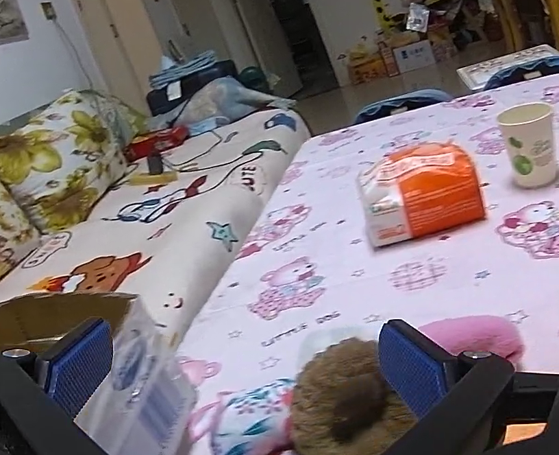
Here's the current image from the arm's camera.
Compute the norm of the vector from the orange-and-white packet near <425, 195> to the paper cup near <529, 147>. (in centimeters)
approx. 11.2 centimeters
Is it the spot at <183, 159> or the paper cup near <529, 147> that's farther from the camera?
the spot at <183, 159>
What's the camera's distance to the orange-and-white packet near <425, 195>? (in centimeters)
approx. 42.7 centimeters
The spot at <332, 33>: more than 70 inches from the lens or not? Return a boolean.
true
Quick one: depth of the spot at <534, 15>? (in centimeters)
approx. 178.2 centimeters
